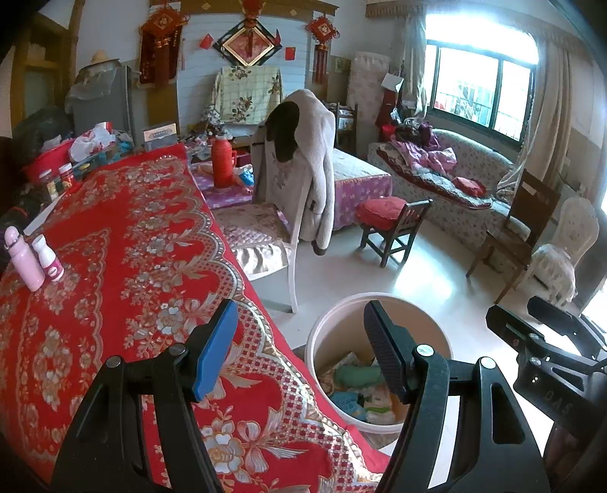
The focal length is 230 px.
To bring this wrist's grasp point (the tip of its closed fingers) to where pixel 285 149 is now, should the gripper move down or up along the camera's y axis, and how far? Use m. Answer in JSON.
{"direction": "up", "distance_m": 0.360}

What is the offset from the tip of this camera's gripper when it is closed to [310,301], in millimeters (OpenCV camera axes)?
(60, 262, 1145)

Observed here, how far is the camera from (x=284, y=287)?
134.1 cm

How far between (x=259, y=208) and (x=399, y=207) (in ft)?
2.919

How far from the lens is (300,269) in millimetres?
1469

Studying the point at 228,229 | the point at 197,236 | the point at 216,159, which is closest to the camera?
the point at 197,236

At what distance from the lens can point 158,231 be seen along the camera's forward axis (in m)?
0.465

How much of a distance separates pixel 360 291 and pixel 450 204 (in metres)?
1.284

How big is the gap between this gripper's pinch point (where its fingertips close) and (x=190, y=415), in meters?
0.088

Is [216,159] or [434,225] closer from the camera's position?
[216,159]

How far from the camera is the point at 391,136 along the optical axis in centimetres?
230.5

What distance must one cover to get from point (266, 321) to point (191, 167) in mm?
1755

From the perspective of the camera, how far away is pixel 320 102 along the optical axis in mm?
689

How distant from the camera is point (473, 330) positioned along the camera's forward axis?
3.628 feet

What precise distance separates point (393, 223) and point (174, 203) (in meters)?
1.172

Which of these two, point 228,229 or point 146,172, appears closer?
point 146,172

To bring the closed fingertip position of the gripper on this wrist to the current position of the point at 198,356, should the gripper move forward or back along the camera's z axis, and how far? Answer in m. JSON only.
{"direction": "back", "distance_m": 0.058}

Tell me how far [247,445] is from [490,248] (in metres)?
2.190

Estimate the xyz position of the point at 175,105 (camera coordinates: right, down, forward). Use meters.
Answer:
(-1.401, -1.611, 2.002)

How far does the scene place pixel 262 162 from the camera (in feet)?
3.573

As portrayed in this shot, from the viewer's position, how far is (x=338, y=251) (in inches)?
64.11

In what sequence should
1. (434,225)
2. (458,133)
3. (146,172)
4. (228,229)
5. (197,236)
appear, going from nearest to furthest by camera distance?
(197,236) → (146,172) → (228,229) → (434,225) → (458,133)

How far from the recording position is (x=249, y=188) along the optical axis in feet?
4.286

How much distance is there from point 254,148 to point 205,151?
144.8 centimetres

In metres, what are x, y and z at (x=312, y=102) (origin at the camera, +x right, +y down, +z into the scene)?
(0.042, -0.490, 0.679)

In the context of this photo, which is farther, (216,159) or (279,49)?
(279,49)

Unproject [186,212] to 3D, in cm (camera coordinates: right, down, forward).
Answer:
(-28.4, -8.8, 53.3)
